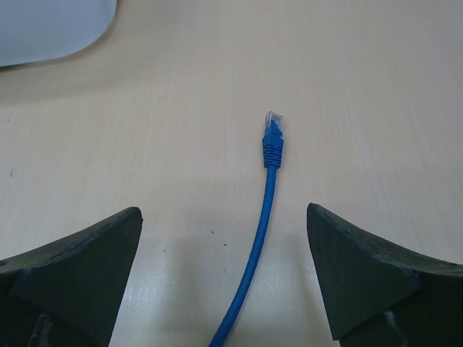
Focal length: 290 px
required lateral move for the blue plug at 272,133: right
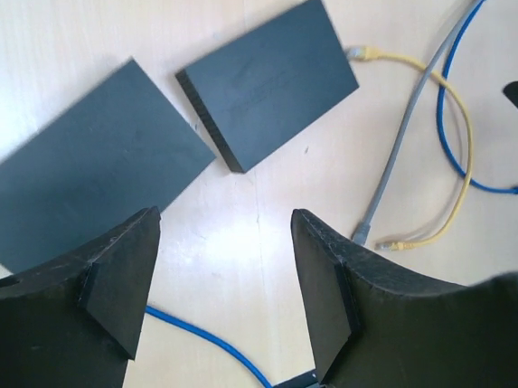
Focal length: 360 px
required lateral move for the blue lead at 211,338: left
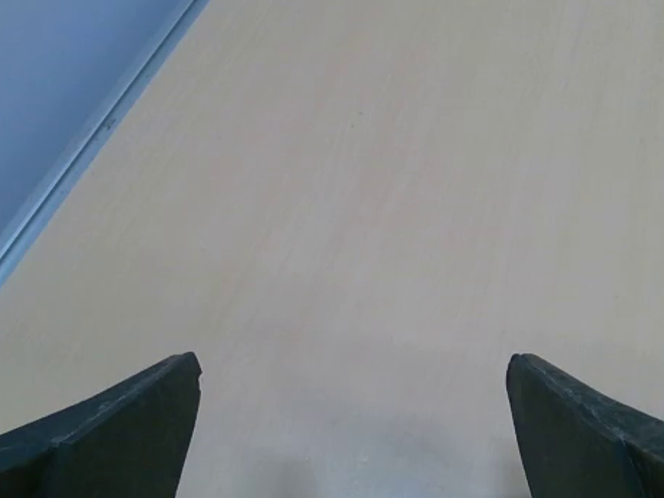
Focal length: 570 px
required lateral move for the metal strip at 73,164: left
